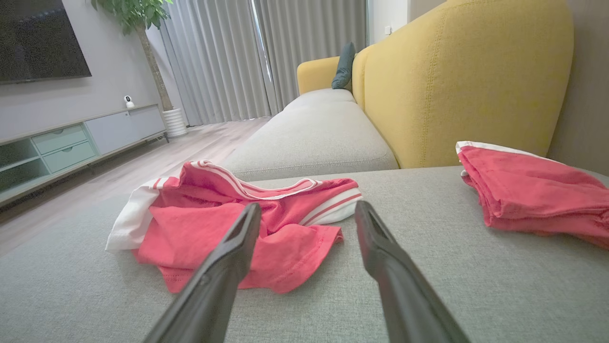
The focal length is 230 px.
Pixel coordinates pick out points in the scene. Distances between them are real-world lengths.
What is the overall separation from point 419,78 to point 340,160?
263 millimetres

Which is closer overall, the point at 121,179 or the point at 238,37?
the point at 121,179

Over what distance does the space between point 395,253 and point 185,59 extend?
448.2cm

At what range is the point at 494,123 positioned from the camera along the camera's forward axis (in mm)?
491

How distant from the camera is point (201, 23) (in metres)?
3.332

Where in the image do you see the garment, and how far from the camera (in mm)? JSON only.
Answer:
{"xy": [197, 230], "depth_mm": 236}

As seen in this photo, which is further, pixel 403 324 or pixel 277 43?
pixel 277 43

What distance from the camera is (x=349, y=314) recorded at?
193 mm

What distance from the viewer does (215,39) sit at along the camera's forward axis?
3.414 m

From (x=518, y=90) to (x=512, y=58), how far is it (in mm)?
66

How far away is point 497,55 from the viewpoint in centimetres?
43.6

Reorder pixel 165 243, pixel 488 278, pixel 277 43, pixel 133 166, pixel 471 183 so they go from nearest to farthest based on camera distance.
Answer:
pixel 488 278
pixel 165 243
pixel 471 183
pixel 133 166
pixel 277 43

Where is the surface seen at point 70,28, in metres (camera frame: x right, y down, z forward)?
(-2.252, -1.554, 2.088)

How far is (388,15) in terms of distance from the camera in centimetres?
197.5

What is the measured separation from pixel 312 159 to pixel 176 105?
383.0 centimetres

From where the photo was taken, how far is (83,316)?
0.232m

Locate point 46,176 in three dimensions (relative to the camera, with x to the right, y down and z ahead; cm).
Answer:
(-194.5, -10.4, 167.4)

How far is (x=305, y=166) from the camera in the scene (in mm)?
654
